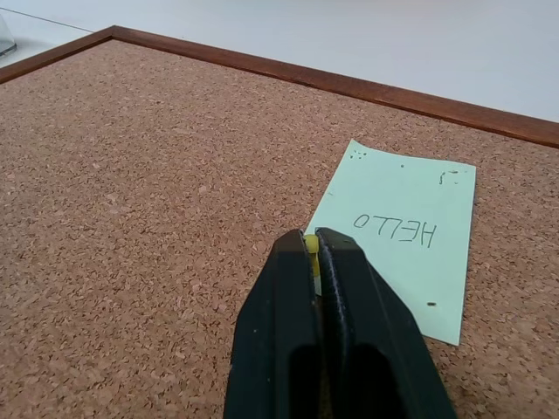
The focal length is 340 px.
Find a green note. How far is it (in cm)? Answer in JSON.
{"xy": [404, 207], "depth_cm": 12.4}
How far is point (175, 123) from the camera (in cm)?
17.3
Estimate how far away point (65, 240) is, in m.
0.121
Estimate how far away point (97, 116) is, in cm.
18.2
